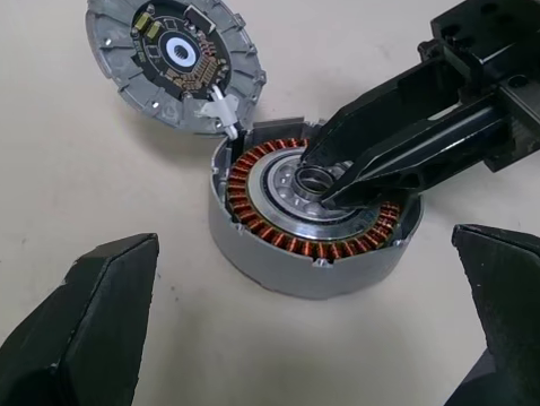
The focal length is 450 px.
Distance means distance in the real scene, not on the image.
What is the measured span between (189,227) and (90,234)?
4.0 centimetres

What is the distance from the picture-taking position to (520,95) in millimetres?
144

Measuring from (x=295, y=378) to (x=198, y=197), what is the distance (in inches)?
3.53

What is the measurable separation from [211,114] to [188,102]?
12 millimetres

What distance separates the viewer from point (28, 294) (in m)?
0.156

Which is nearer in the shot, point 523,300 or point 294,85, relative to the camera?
point 523,300

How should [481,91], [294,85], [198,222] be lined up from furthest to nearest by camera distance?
[294,85], [198,222], [481,91]

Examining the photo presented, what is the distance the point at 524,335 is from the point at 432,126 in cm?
9.6

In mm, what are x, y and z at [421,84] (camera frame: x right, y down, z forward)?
(63, -49, 184)

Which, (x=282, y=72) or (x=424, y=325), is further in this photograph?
(x=282, y=72)

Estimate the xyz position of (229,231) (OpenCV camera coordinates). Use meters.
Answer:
(-0.016, 0.011, 0.173)

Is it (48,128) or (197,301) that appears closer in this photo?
(197,301)

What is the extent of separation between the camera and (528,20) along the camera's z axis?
0.487 feet

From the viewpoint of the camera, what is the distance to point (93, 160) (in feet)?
0.675

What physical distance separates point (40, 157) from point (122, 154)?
0.037 m

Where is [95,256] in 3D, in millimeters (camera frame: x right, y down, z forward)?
(-32, 10, 81)

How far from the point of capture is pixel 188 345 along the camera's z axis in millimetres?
156

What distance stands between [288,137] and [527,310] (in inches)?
6.07

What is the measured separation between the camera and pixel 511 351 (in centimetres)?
8.4

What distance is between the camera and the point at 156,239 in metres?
0.100

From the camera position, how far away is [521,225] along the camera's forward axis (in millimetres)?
226

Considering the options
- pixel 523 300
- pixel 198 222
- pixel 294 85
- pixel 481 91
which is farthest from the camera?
pixel 294 85

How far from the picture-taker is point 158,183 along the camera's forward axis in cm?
20.4
